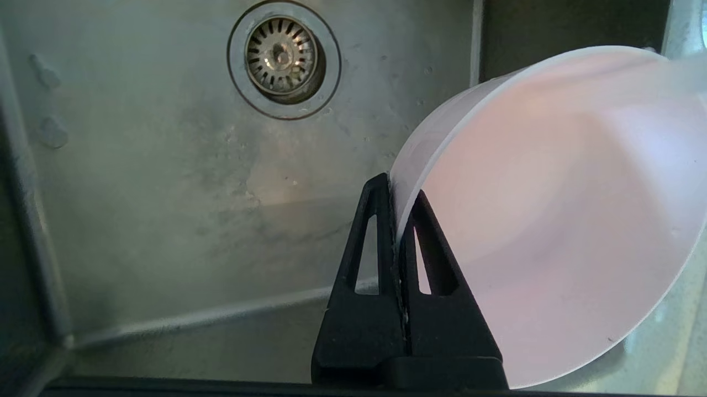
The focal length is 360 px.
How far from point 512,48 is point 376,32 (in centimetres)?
14.5

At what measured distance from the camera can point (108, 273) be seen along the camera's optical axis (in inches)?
13.06

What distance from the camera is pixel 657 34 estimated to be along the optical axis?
0.878ft

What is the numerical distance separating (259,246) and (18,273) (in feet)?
0.66

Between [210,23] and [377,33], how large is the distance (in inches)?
6.41

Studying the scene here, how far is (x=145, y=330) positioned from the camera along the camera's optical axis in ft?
1.12

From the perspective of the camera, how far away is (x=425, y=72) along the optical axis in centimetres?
39.4

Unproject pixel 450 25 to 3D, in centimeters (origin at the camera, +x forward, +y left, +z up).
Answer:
(39.4, -10.5, 19.8)

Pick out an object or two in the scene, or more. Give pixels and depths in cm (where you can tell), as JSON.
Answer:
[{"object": "drain strainer", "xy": [283, 55]}, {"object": "pale pink bowl", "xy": [557, 220]}, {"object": "sink", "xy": [165, 193], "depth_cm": 33.6}]

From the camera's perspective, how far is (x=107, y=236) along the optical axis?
32.6cm

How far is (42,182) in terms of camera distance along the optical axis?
0.30 m

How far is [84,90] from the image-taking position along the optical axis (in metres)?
0.30

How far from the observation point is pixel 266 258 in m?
0.38

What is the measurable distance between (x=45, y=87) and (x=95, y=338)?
0.740ft

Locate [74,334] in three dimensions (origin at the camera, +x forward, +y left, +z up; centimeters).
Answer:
(32.7, 25.9, -12.0)
